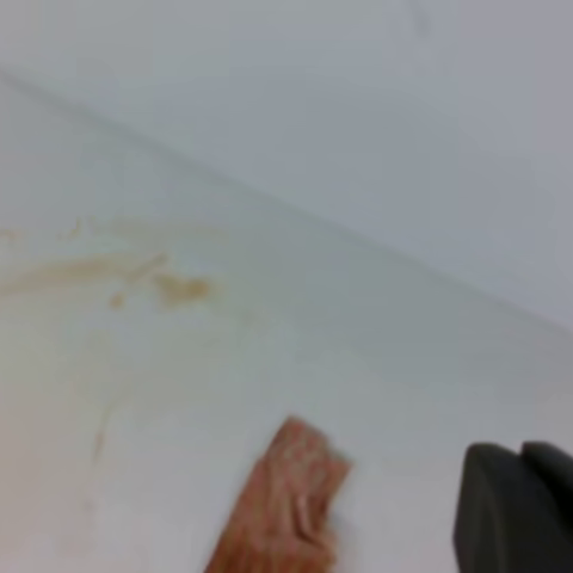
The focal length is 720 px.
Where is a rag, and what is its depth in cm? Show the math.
Pixel: (283, 507)
Opposite edges: (242, 491), (331, 531)
Size in pixels = √((331 − 242)² + (531 − 491)²) = 98 px
Physical size ≈ 6.2 cm
Depth = focal length × physical size / size in pixels = 720 × 6.2 / 98 = 45.6 cm
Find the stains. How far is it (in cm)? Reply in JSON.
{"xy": [87, 278], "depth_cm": 57.2}
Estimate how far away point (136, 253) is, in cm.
59.4
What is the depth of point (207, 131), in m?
0.625
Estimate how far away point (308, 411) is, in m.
0.528
